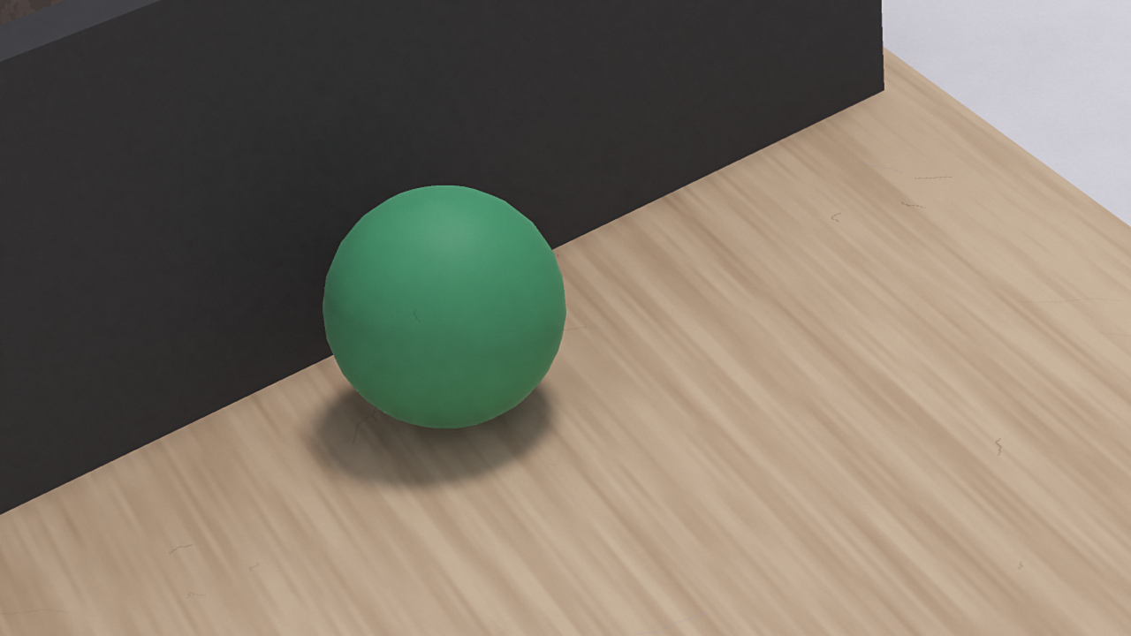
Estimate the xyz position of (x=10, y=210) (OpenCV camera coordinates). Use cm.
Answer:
(-8.6, -1.7, 46.2)

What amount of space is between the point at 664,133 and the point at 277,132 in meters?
0.09

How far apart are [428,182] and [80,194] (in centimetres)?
7.2

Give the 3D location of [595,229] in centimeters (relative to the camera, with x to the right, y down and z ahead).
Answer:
(0.5, -1.6, 55.0)

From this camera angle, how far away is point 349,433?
1.620ft

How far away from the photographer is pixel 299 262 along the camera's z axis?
50.5cm

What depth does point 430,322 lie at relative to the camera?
1.534 feet

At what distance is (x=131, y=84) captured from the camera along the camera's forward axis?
0.47 meters

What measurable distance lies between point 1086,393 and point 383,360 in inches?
4.53

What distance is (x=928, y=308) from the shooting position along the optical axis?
51.4 cm

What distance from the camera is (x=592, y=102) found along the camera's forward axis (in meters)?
0.54

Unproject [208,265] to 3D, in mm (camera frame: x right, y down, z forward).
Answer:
(-59, -9, 492)

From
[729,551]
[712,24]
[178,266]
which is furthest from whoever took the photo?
[712,24]

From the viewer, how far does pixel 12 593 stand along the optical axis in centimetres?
46.0

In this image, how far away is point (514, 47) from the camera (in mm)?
521

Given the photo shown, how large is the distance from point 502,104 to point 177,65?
0.07 metres

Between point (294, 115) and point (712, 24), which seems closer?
point (294, 115)

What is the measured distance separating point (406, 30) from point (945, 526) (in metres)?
0.13

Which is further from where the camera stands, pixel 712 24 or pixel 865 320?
pixel 712 24

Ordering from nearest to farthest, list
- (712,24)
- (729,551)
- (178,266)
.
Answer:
(729,551) < (178,266) < (712,24)

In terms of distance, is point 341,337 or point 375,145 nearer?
point 341,337

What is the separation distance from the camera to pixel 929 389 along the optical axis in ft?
1.61
